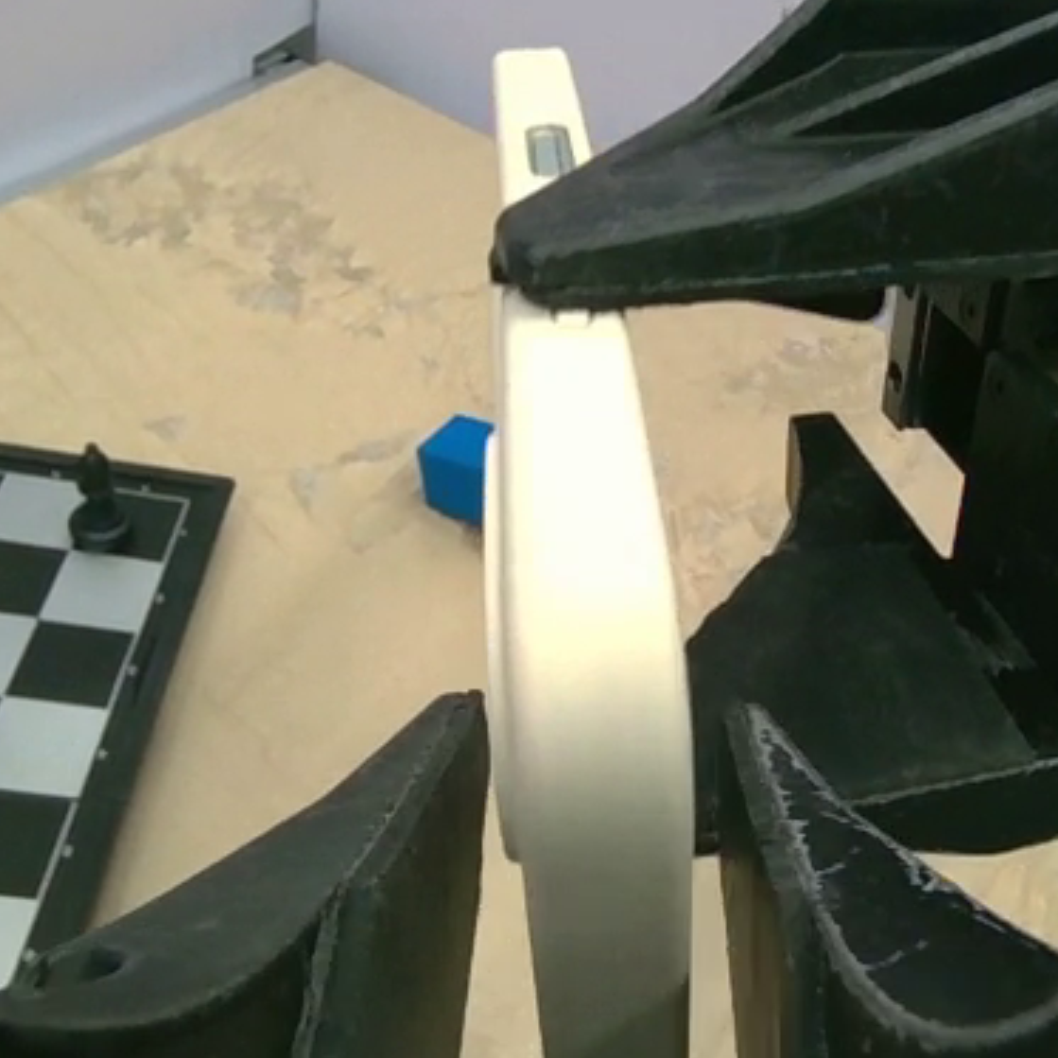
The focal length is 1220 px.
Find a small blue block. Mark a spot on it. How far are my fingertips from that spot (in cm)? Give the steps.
Where the fingertips would meet: at (599, 730), depth ~ 14.8 cm
Small blue block: at (458, 446), depth ~ 53.5 cm
Ahead = object depth - fingertip depth = 53.5 - 14.8 = 38.7 cm
Right of the fingertips ~ -8.3 cm
Down from the fingertips ~ -6.1 cm
Total distance = sqrt(ahead**2 + right**2 + down**2) = sqrt(38.7**2 + (-8.3)**2 + (-6.1)**2) = 40.0 cm
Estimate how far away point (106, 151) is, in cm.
70.4
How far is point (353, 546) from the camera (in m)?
0.529
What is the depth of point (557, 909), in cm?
8.8
